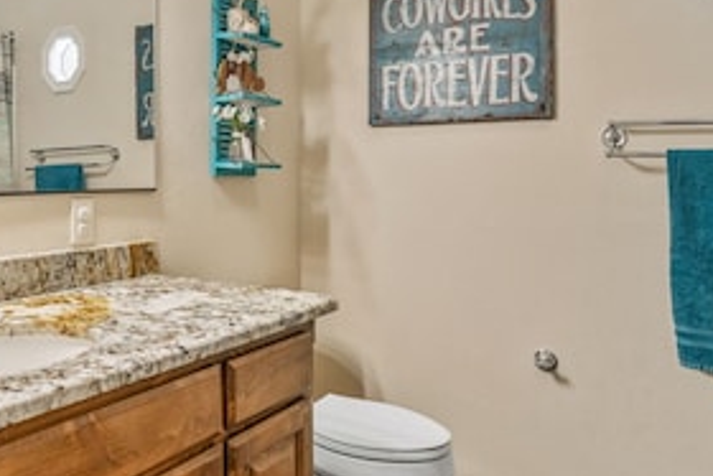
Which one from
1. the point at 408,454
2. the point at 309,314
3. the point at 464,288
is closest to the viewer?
the point at 309,314

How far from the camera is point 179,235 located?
1966 millimetres

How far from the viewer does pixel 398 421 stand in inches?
83.1

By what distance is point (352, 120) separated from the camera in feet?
8.17

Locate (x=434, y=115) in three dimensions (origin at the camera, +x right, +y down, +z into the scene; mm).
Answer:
(236, -417, 2355)

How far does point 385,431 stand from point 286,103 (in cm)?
119

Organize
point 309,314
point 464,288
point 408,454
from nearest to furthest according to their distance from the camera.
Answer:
1. point 309,314
2. point 408,454
3. point 464,288

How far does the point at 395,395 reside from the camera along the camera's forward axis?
252 cm

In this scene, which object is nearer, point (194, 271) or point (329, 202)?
point (194, 271)

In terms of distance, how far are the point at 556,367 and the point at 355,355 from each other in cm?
67

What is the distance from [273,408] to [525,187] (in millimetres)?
1209

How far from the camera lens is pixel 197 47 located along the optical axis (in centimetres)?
200

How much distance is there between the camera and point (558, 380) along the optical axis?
230 centimetres

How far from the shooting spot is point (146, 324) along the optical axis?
125 cm

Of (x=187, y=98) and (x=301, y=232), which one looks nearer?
(x=187, y=98)

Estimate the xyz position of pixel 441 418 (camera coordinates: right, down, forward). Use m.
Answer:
(0.25, 0.60, 2.46)

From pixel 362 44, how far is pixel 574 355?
1.22 m

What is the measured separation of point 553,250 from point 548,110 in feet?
1.40

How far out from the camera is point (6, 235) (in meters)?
1.43

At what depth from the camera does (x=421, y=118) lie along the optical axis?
2.37 m

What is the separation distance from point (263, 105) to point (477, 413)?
1.24 m

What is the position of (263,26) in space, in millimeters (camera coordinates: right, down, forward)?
(-321, -714, 2218)

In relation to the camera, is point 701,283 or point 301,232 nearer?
point 701,283
